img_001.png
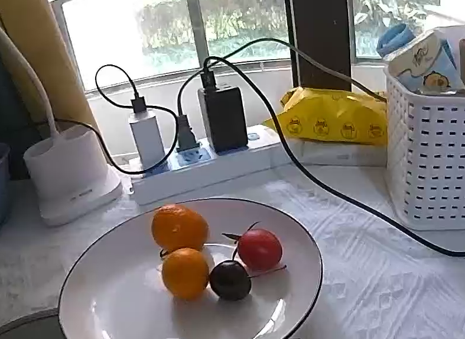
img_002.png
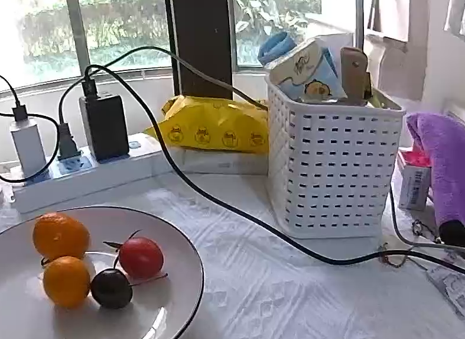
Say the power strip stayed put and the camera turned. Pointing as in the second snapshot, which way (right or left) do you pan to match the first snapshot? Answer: left
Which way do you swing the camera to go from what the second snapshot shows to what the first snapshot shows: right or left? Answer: left
